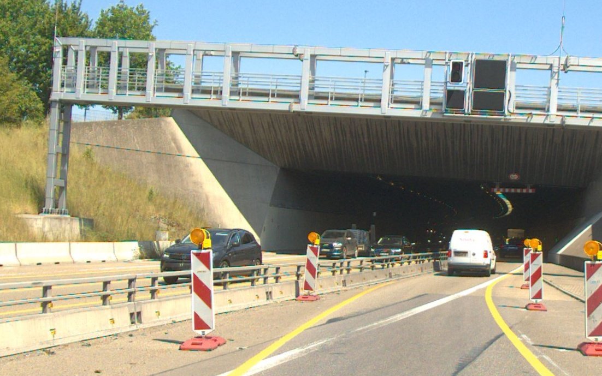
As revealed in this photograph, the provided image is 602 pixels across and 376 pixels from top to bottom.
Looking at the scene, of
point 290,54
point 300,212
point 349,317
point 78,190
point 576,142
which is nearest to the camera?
point 349,317

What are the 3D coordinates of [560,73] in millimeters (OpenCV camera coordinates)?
(10958, -4622, 36830)

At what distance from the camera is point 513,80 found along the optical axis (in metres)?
37.3

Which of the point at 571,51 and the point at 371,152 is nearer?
the point at 571,51

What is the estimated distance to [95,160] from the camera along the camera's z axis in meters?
54.5

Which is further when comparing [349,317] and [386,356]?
[349,317]

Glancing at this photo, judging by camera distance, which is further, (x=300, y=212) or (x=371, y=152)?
(x=300, y=212)

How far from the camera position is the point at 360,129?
193 ft

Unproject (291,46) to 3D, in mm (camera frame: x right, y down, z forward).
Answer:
(-394, -5997, 39582)

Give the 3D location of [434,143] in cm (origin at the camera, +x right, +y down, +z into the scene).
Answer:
(886, -286, 5849)

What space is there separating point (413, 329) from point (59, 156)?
40.9m

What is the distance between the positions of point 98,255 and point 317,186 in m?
36.0

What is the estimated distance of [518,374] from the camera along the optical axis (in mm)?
9820

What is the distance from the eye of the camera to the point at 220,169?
6038 cm

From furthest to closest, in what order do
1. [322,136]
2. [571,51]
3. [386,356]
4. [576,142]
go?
[322,136], [576,142], [571,51], [386,356]

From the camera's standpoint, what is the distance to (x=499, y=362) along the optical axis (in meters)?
10.8

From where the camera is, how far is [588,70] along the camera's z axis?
37.8 m

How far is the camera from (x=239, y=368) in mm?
9895

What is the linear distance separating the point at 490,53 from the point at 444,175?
2390 cm

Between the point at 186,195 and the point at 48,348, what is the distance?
152 ft

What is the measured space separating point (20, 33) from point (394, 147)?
2434cm

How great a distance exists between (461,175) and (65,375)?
174 ft

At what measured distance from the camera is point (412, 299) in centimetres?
2067
